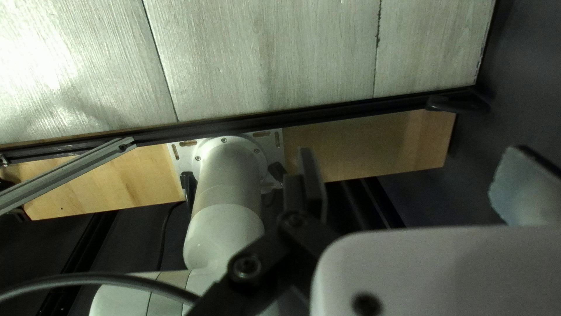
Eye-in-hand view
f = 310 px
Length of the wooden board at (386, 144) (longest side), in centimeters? 28.5cm
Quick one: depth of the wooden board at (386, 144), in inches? 21.3in
